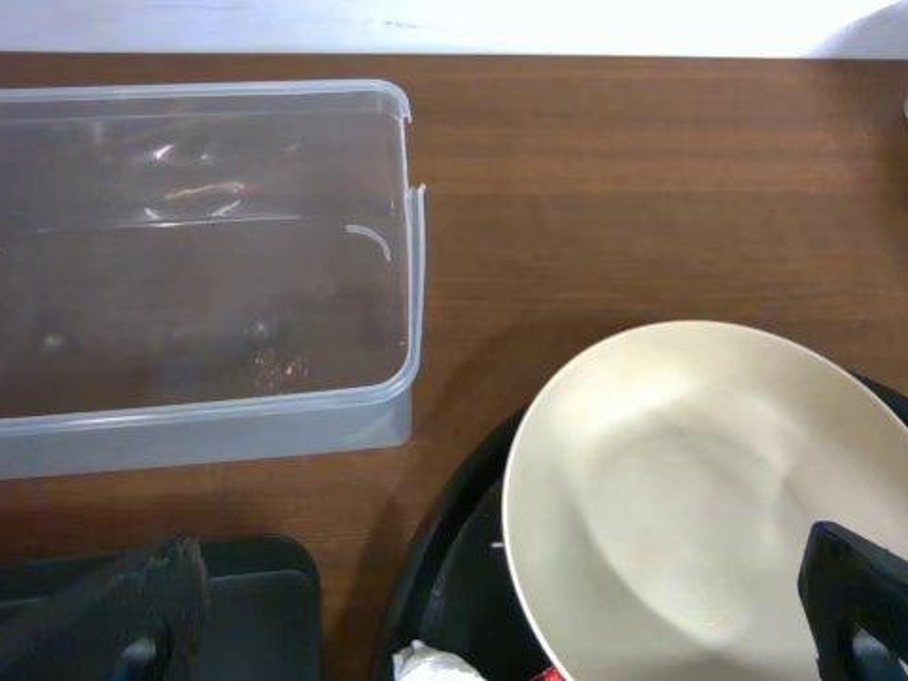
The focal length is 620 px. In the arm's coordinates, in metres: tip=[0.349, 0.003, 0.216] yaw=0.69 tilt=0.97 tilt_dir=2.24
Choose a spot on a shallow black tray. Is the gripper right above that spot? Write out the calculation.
Shallow black tray: at (454, 606)
Going straight down, the gripper lands at: (487, 647)
Error right in the picture ≈ -0.017 m
Error up in the picture ≈ 0.018 m
Picture right, in the arm's axes = (cos(yaw), sin(yaw)) = (cos(0.69), sin(0.69)) = (0.771, 0.637)
Picture up, in the arm's axes = (-sin(yaw), cos(yaw)) = (-0.637, 0.771)
Move = error right × picture right + error up × picture up = -0.017 × (0.771, 0.637) + 0.018 × (-0.637, 0.771) = (-0.025, 0.003) m
Target = tip + move = (0.349, 0.003) + (-0.025, 0.003) = (0.324, 0.006) m
Distance to move = √((-0.025)² + 0.003²) = 0.025 m
Lined up (within 0.02 m)? 0.025 ≥ 0.02, so no
